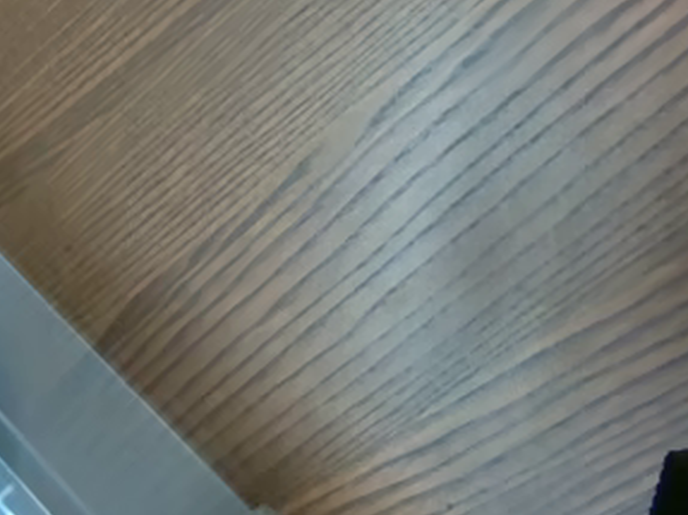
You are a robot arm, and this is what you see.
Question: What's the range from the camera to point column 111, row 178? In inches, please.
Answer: ~14.4 inches

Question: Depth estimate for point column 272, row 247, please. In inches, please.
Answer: ~13.8 inches

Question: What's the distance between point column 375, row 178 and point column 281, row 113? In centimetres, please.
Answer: ~5.1 centimetres

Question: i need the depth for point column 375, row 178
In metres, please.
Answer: ~0.334 metres

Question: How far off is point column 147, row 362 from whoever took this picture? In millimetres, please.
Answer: ~373 millimetres

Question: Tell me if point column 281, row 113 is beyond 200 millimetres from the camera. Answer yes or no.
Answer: yes

